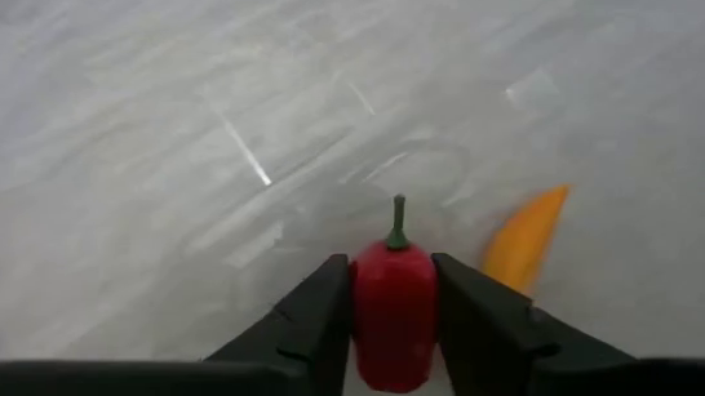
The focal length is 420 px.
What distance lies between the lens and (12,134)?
111mm

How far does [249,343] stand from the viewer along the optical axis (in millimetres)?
63

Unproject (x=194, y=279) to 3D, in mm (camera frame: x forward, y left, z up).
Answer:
(111, 42, -22)

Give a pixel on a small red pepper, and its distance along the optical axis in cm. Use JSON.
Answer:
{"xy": [394, 325], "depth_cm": 9.2}

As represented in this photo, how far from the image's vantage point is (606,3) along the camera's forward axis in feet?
0.40

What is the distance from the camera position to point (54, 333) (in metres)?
0.11

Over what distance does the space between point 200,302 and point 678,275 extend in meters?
0.13

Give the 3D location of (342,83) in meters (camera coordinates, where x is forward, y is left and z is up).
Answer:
(0.117, 0.003, 0.032)

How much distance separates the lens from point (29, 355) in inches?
4.22

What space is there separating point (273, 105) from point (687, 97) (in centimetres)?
12.0

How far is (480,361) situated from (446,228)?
0.153 feet

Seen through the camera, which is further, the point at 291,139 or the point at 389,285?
the point at 291,139

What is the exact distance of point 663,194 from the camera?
0.12 m

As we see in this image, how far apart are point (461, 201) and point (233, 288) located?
0.07m

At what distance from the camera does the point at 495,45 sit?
0.394ft

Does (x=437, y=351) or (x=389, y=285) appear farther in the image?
(x=437, y=351)

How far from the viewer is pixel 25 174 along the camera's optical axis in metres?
0.11
